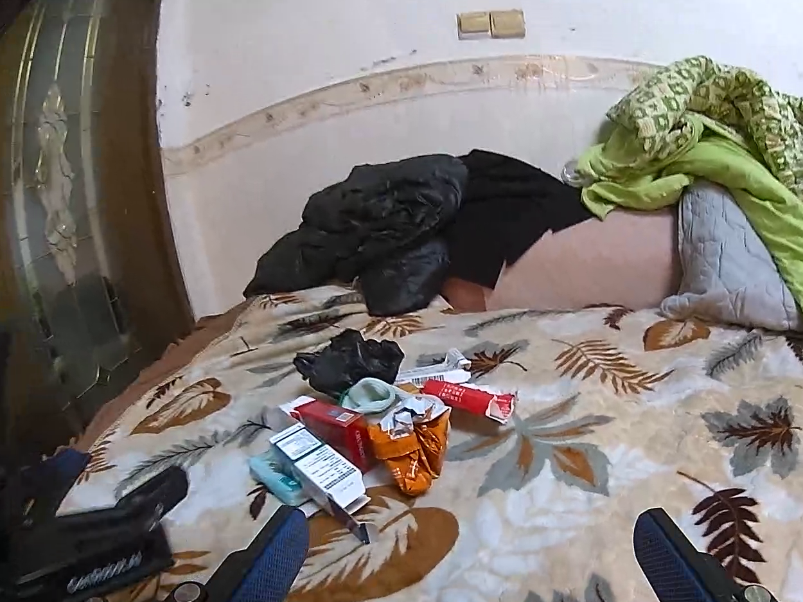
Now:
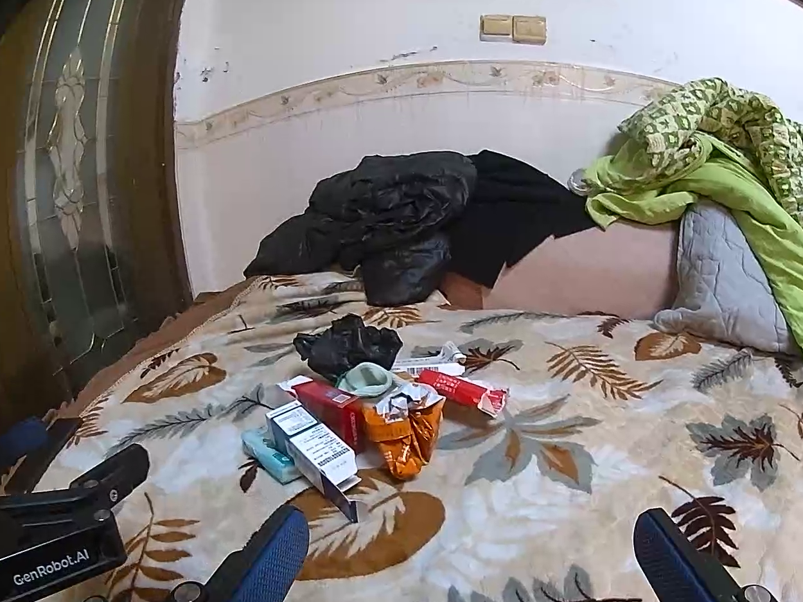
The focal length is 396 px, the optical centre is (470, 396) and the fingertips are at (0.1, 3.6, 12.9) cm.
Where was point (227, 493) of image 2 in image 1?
[236, 522]
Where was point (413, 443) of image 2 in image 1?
[421, 458]
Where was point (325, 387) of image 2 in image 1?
[328, 405]
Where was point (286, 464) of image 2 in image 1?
[294, 488]
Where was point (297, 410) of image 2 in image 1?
[300, 433]
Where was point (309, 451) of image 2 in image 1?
[315, 474]
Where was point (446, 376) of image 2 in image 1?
[451, 384]
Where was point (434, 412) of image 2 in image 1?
[440, 424]
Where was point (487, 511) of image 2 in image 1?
[502, 523]
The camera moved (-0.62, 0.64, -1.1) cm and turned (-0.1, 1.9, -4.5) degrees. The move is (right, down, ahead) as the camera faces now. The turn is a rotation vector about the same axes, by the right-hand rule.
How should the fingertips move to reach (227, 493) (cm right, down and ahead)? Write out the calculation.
Same point in image 1: (236, 522)
Lens distortion: too large to triangulate
Depth ~ 28.1 cm
Right of the camera ~ -20.6 cm
Down from the camera ~ 8.3 cm
Offset = (right, down, depth) - fingertips = (-20.6, 8.3, 28.1) - (0.1, 3.6, 12.9) = (-20.7, 4.7, 15.2) cm
Between the fingers? no
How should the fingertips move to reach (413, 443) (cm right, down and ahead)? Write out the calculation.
Same point in image 1: (421, 458)
Lens distortion: small
Without the rotation = (421, 458) rotated by (0.1, -1.9, 4.5) degrees = (403, 453)
Disparity in x = 403 - 413 = -10 px
Pixels from centre = 403 - 470 = -67 px
Depth = (focal length * move right - pixels from centre * move ahead) / disparity = (396 * (-0.62) - (-67) * (-1.1)) / (-10) = (-245.52 - 73.7) / (-10) = -319.22 / (-10) = 31.9 cm
Right of the camera = (x - centre x) * depth / focal length = (413 - 470) * 31.9 / 396 = -4.6 cm
Down from the camera = (y - centre y) * depth / focal length = (443 - 396) * 31.9 / 396 = 3.8 cm
Offset = (right, down, depth) - fingertips = (-4.6, 3.8, 31.9) - (0.1, 3.6, 12.9) = (-4.7, 0.2, 19.0) cm
Between the fingers? no
